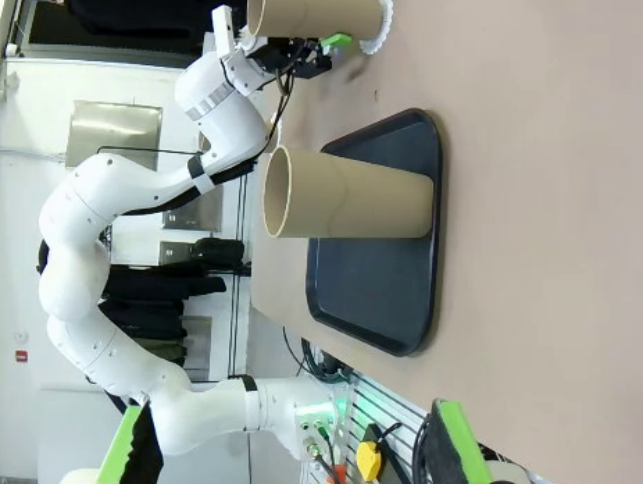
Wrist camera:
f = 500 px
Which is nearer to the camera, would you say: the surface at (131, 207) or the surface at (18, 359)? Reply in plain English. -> The surface at (131, 207).
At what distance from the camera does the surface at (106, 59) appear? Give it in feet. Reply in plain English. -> It's 13.3 feet away.
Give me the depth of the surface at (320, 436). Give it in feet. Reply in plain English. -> Roughly 3.1 feet.
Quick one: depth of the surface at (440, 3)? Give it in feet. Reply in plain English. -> That's 1.6 feet.
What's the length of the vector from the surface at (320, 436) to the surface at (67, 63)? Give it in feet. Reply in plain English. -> It comes to 13.7 feet.
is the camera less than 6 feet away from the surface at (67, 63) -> no
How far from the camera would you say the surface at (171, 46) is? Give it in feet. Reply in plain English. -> About 13.8 feet.
